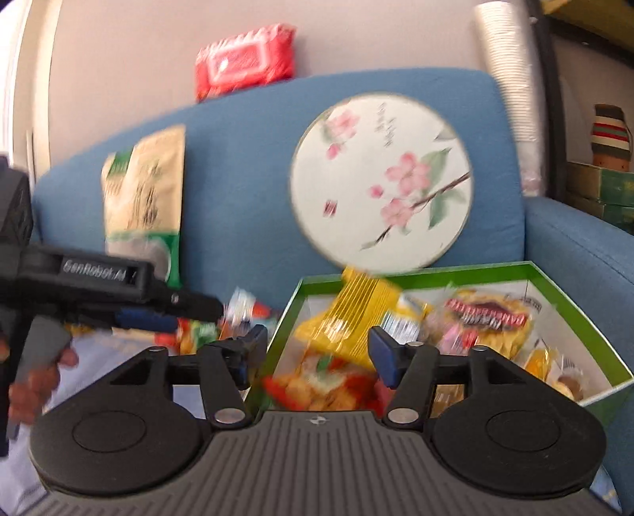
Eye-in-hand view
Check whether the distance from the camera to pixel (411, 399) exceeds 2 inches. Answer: yep
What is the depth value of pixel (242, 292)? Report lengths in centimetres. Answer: 38.1 centimetres
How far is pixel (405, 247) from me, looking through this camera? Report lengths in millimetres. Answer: 312 millimetres
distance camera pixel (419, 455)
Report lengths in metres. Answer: 0.044 metres
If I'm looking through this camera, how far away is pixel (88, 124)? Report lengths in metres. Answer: 0.480 metres
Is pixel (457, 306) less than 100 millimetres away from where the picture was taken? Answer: nope
